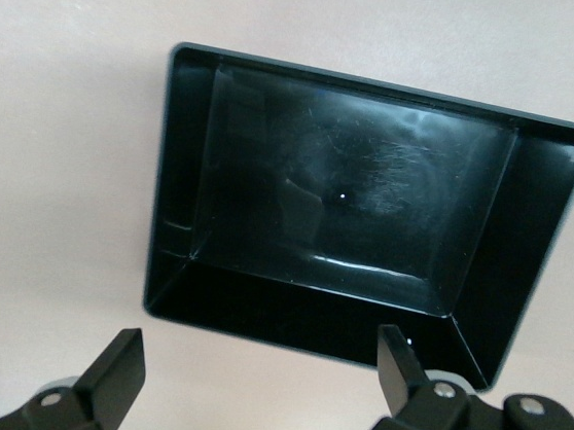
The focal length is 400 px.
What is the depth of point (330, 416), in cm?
49.7
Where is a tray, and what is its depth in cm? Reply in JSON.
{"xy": [367, 219], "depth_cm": 42.3}
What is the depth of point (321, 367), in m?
0.480
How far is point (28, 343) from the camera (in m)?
0.521
